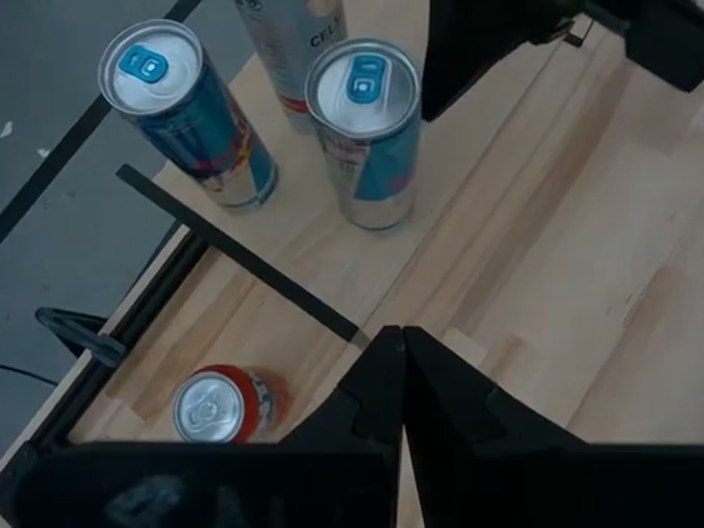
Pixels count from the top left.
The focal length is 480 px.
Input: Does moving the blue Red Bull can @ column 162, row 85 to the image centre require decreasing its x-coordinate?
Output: no
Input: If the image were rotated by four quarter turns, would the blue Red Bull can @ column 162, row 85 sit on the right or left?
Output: left
